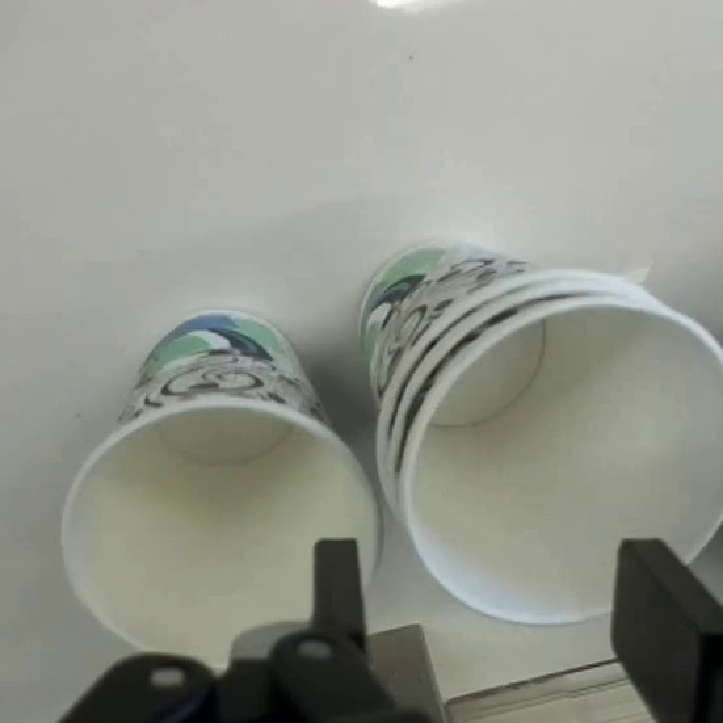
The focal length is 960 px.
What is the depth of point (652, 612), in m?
0.151
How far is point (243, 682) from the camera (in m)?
0.127
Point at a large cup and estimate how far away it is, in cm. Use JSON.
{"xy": [532, 365], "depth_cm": 34.3}
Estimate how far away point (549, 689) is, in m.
0.452
